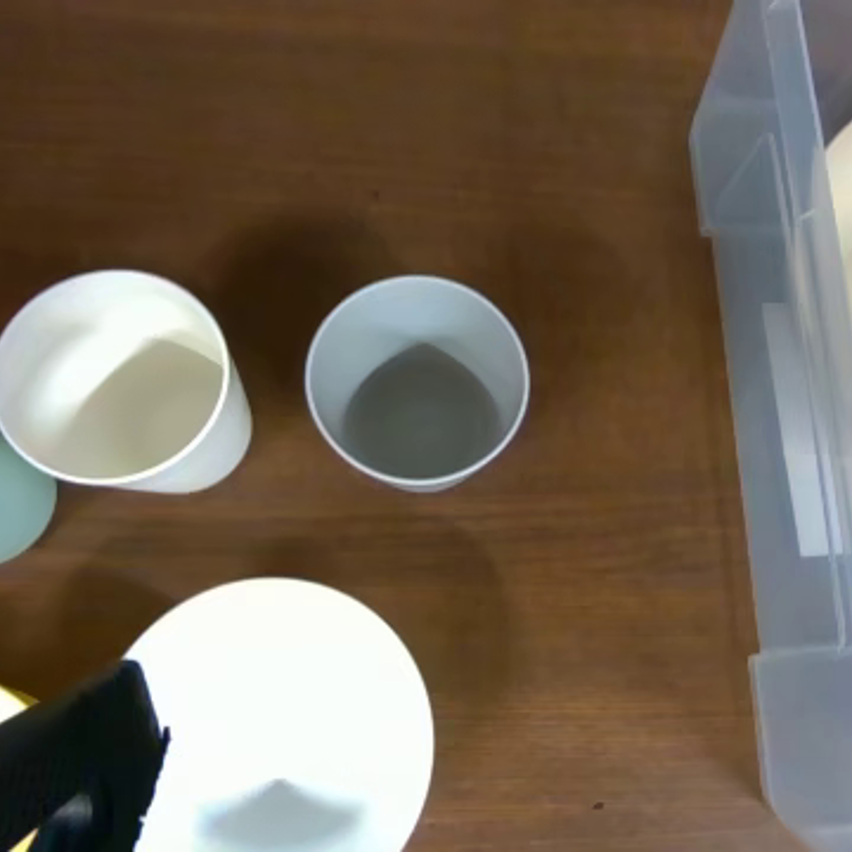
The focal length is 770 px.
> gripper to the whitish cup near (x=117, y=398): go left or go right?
Left.
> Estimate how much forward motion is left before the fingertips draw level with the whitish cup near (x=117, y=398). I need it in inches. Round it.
Roughly 9 in.
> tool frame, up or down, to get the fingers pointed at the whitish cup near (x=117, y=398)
Down.
